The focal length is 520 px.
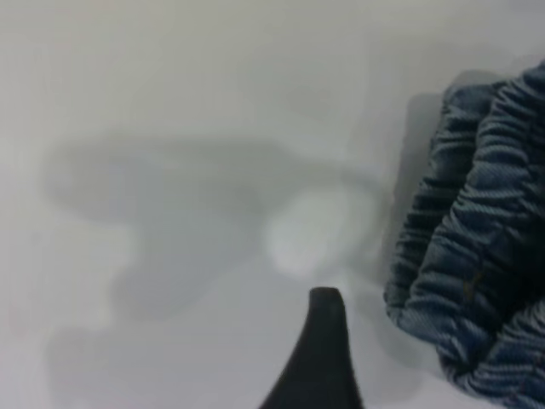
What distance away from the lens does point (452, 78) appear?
0.225m

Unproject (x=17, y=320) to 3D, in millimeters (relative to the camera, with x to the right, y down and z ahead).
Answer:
(-103, 44, 208)

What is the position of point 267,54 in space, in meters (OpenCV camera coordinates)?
(-0.004, -0.063, 0.211)

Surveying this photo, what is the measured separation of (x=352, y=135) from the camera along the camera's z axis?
0.708ft

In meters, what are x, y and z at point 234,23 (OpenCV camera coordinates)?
(-0.017, -0.075, 0.210)

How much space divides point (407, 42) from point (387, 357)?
132 mm

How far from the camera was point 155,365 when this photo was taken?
209mm

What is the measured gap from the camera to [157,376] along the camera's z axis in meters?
0.211

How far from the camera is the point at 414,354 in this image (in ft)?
0.718

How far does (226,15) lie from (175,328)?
126 millimetres

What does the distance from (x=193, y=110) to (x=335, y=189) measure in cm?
6.5

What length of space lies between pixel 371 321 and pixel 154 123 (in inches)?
4.73

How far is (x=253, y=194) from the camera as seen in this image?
208 millimetres

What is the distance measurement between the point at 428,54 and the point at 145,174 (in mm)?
129

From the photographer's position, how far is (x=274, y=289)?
0.210 metres

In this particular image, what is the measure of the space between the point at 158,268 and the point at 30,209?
0.057m

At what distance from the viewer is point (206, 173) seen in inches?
8.12

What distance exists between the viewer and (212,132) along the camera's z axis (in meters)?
0.207
